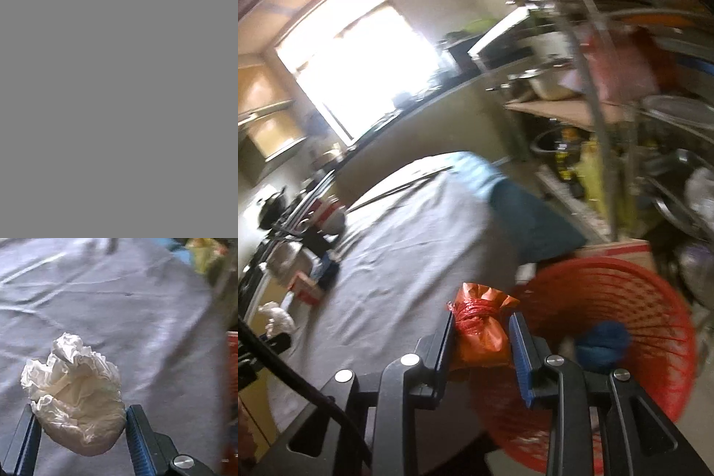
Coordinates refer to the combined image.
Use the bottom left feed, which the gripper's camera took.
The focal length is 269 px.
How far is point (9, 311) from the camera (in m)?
0.317
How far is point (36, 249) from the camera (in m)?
0.399
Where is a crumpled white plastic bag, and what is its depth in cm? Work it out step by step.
Pixel: (75, 397)
Opposite edges: (42, 426), (117, 367)
Apparent span = sqrt((117 - 42)**2 + (426 - 367)**2) = 95 px
Actual span ~ 4.1 cm
Distance = focal length * actual span / apparent span = 269 * 4.1 / 95 = 11.6 cm
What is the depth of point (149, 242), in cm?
38.0
